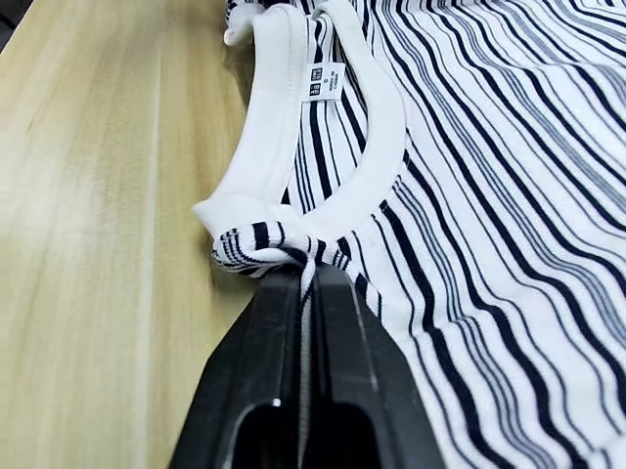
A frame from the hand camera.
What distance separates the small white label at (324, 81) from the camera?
about 0.14 metres
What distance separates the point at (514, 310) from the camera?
about 0.09 metres
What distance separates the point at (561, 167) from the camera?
about 0.11 metres
